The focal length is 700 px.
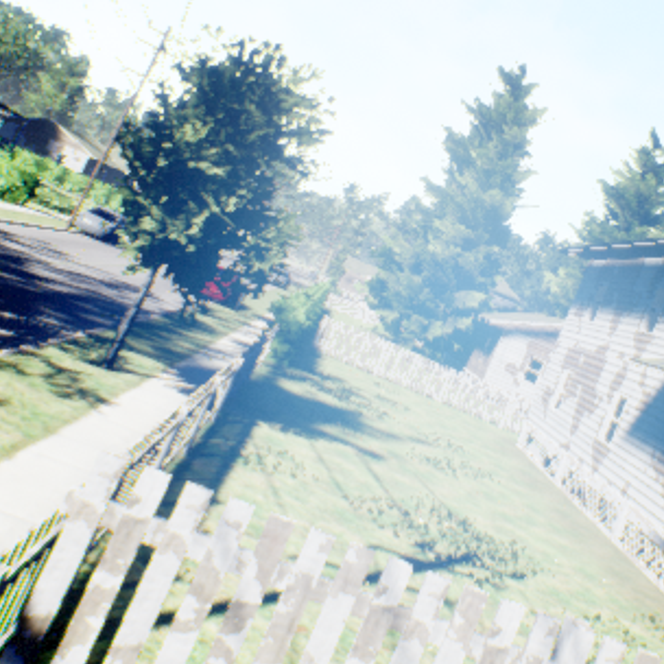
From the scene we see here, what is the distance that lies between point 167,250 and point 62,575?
10266 mm

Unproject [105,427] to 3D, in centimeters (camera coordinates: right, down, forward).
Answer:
(-323, 131, 1180)

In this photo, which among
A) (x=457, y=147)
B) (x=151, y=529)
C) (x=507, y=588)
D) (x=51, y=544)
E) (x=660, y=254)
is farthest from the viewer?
(x=457, y=147)

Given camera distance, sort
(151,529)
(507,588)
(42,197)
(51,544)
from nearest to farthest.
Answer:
(151,529) < (51,544) < (507,588) < (42,197)

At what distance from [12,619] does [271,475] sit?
23.0 feet

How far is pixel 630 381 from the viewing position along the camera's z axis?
19808 mm

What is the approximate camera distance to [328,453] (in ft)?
51.7

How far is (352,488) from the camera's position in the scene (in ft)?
45.7

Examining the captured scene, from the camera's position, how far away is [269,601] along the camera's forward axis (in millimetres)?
8533

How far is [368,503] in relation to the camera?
43.8 feet

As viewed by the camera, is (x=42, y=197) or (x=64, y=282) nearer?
(x=64, y=282)

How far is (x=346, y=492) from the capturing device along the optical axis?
44.3 feet

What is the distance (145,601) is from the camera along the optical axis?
5.19 metres

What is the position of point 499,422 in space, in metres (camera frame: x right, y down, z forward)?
(8.18, 4.24, 33.53)

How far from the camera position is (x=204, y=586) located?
5176mm

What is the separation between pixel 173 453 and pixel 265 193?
19.6 ft

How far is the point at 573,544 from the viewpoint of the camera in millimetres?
16113

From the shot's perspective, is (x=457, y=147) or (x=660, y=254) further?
(x=457, y=147)

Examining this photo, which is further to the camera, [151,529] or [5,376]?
[5,376]

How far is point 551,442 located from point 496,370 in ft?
56.0

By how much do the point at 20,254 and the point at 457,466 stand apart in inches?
630

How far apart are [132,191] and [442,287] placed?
3473 cm

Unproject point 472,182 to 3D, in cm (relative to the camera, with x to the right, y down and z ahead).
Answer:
(972, -1028, 4604)
